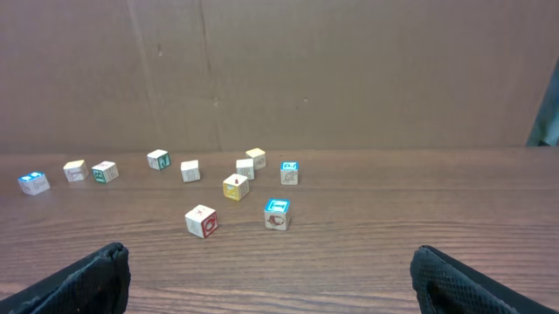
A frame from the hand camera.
Checking alignment with the pale end cube at x=201, y=217: does the arm go left or right? Tell me briefly. -> I'm going with left.
The pale end cube at x=201, y=217: how far in front of the fingers, along the direction the hand points? Use inches. Tell me briefly. -> The pale end cube at x=201, y=217 is 9.3 inches ahead.
